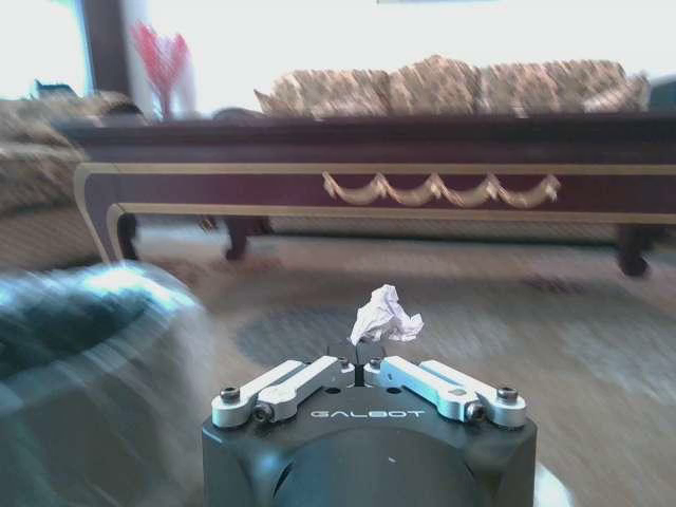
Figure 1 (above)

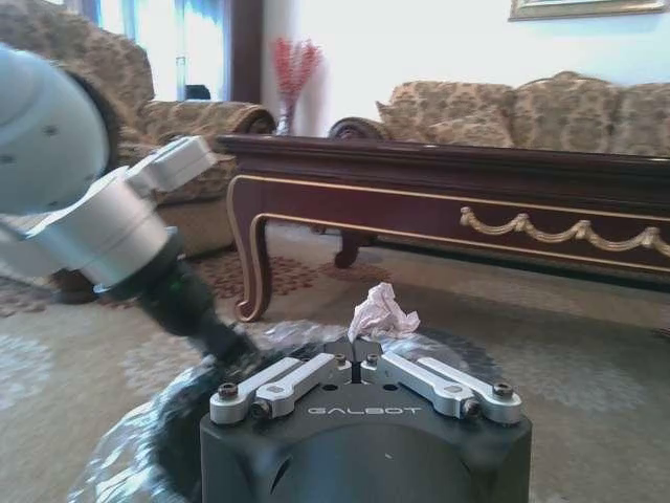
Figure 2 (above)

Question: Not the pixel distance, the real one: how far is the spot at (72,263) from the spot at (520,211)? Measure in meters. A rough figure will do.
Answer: 0.8 metres

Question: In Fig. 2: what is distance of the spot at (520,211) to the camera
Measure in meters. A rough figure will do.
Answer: 0.8 metres

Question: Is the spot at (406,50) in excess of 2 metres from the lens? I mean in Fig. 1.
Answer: yes

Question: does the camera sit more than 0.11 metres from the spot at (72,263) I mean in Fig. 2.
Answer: yes

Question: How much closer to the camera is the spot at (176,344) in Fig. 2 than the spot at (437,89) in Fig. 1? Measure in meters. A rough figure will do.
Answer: 1.4 metres

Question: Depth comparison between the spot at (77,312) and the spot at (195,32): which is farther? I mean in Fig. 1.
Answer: the spot at (195,32)

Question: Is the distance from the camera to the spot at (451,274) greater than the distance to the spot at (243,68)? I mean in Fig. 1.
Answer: no

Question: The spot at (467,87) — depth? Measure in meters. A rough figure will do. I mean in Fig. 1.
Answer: 2.4 metres

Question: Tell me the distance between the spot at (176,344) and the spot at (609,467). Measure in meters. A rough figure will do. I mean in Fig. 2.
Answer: 0.9 metres

